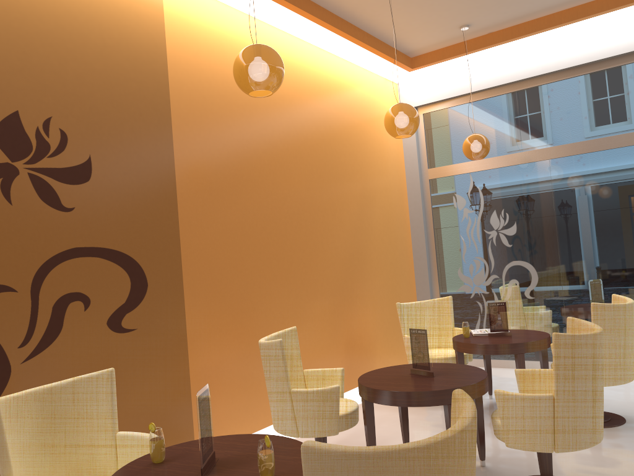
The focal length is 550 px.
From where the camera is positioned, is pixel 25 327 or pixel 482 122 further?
pixel 482 122

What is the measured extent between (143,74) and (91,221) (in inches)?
47.9

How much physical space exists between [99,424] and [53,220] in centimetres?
130

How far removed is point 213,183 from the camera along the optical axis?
4593 mm

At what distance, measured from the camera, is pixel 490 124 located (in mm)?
6935

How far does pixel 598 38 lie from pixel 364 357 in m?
4.43

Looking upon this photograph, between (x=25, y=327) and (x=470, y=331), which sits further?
(x=470, y=331)

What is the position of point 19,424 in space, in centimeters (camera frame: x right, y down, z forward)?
(-145, 91, 268)

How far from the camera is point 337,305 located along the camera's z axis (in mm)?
5908

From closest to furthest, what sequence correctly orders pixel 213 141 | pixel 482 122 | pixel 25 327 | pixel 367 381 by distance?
pixel 25 327, pixel 367 381, pixel 213 141, pixel 482 122

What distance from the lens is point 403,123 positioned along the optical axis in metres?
4.49

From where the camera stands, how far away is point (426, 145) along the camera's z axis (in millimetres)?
7450

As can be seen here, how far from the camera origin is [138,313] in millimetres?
3883

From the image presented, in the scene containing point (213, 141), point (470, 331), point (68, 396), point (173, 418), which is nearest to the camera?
point (68, 396)

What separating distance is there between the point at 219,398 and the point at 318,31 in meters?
3.72

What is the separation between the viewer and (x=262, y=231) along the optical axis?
504 cm

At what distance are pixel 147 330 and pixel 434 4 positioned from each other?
417cm

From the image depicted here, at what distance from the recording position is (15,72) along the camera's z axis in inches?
131

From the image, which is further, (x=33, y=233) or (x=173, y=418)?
(x=173, y=418)

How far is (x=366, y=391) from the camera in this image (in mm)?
3573

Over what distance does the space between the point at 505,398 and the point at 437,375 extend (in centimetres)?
63

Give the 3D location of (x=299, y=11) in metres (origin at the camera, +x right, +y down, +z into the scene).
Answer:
(-0.16, -2.12, 5.13)

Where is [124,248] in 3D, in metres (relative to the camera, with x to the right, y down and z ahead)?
(-1.34, 0.08, 3.84)
